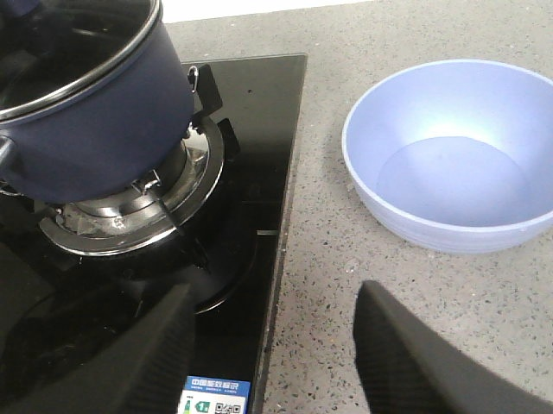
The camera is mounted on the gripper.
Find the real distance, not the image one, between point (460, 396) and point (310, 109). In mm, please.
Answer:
373
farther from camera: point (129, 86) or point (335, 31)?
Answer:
point (335, 31)
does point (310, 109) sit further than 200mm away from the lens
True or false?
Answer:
true
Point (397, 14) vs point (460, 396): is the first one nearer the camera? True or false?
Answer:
false
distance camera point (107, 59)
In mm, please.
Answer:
244
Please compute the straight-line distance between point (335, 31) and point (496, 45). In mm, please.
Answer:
171
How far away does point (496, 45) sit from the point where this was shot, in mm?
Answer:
425
